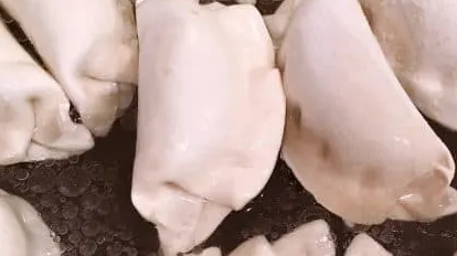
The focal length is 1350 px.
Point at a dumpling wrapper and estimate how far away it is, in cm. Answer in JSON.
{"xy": [203, 115], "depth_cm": 39.2}
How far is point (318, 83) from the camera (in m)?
0.40
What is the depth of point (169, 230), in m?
0.40
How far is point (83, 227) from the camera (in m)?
0.41
